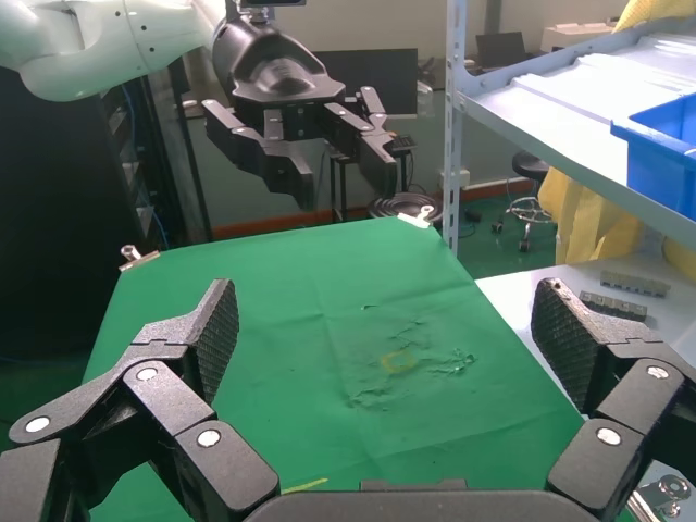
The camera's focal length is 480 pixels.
- What distance separates the point at (427, 95) from the camera?
(A) 55.8in (B) 113.4in
- (A) 55.8in
- Estimate how far from the lens the point at (337, 112) is.
(A) 11.6in (B) 5.5in
- (A) 11.6in
- The point at (83, 249) and the point at (82, 49): which of them is farther from the lens?
(A) the point at (83, 249) (B) the point at (82, 49)
- (A) the point at (83, 249)
- Can you tell if the point at (20, 378) is more than 40in away from the camera?
(A) No (B) Yes
- (B) Yes
- Need depth of the point at (407, 454) from the camera.
(A) 32.6in (B) 16.9in
- (B) 16.9in
- Where along the depth axis is the point at (378, 390), counting from the camera?
(A) 19.5in (B) 27.6in (C) 13.7in (D) 39.1in
- (A) 19.5in
